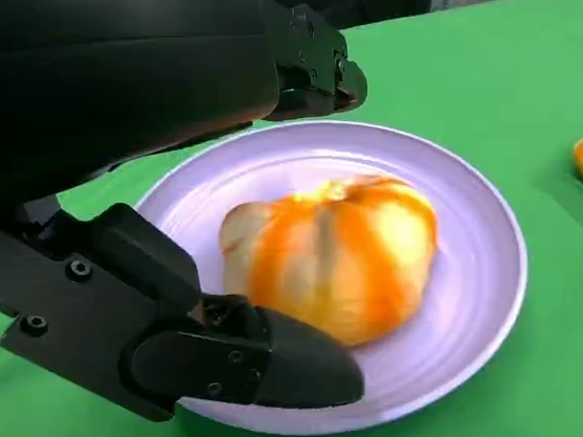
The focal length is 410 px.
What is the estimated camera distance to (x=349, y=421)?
0.437 ft

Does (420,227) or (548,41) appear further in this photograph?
(548,41)

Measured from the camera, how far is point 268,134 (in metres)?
0.28

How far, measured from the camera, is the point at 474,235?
0.21 metres

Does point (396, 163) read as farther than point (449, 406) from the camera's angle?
Yes

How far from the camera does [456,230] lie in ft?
0.72

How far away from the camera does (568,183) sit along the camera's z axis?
0.25 meters

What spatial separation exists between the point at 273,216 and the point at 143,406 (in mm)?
106

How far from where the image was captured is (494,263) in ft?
0.63

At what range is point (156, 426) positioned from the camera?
165mm

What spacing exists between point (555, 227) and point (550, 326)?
0.223ft

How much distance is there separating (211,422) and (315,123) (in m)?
0.19

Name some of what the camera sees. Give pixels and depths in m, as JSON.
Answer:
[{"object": "plate", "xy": [481, 305], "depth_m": 0.180}, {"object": "bread", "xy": [336, 254], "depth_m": 0.164}]

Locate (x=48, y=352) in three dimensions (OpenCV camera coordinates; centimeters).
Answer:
(-4.9, 2.7, 8.1)

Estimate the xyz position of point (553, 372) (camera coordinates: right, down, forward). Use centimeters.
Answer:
(10.6, 6.3, 16.5)

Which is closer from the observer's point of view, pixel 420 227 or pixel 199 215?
pixel 420 227

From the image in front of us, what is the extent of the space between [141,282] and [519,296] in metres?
0.14

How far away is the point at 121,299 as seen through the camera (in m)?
0.08
